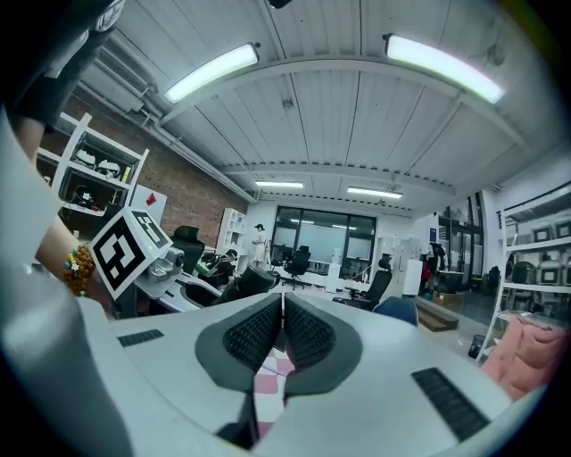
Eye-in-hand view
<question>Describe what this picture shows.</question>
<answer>A wide fisheye view from a gripper looks across a workshop-like office with a brick wall, shelving, chairs and bright ceiling lights.</answer>
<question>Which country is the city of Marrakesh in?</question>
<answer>Marrakesh is in Morocco.</answer>
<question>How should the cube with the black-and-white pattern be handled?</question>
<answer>Hold it gently by its edges and avoid covering or scratching the printed patterns.</answer>
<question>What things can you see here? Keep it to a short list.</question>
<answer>Gripper fingers, a black-and-white marker cube, office chairs, shelves, ceiling lights, a pink padded item</answer>
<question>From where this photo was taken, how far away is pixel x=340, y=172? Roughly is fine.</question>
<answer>Pixel x=340, y=172 sits about 2.5m away.</answer>
